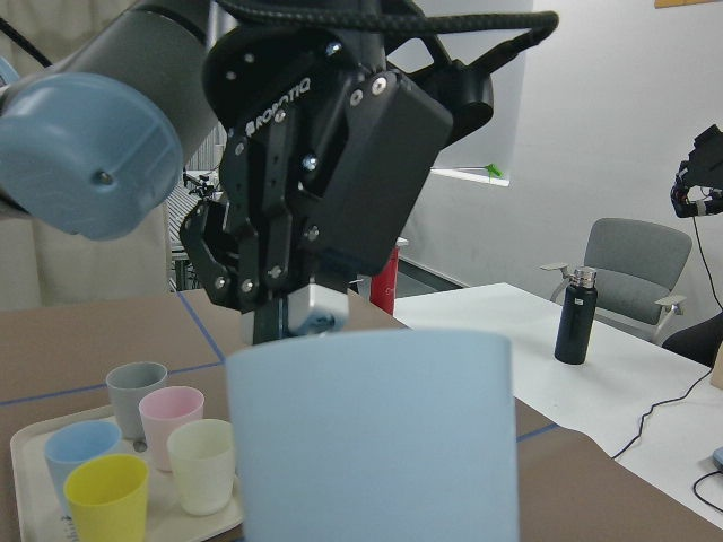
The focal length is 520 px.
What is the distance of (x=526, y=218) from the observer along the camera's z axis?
320.2 centimetres

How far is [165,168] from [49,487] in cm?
54.2

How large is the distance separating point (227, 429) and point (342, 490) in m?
0.522

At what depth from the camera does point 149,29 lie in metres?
0.251

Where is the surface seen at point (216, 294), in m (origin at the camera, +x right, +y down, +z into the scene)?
(-0.059, 0.010, 0.211)

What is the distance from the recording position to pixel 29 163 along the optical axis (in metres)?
0.223

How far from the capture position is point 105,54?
0.239 metres

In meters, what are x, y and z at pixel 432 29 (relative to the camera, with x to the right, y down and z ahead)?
(0.023, -0.079, 0.173)

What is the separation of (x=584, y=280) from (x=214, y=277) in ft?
3.700

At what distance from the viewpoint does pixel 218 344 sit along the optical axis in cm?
99.7

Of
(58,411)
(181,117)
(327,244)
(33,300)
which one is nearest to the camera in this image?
(327,244)

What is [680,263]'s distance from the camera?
2.230 m

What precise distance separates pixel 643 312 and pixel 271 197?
245.8 cm

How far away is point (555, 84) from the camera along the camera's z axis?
2.921 metres

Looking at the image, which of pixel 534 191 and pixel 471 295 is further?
pixel 534 191

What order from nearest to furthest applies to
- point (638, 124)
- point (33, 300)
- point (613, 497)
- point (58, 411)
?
point (613, 497), point (58, 411), point (33, 300), point (638, 124)

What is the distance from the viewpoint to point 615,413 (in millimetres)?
1035

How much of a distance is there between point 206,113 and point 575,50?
2994 millimetres

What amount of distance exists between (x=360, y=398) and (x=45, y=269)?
179.2cm

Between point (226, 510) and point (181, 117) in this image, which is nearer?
point (181, 117)

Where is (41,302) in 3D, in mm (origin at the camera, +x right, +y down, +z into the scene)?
(-998, 102, 1618)

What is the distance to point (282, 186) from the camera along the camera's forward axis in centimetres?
18.0

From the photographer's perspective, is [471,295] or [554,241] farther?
[554,241]
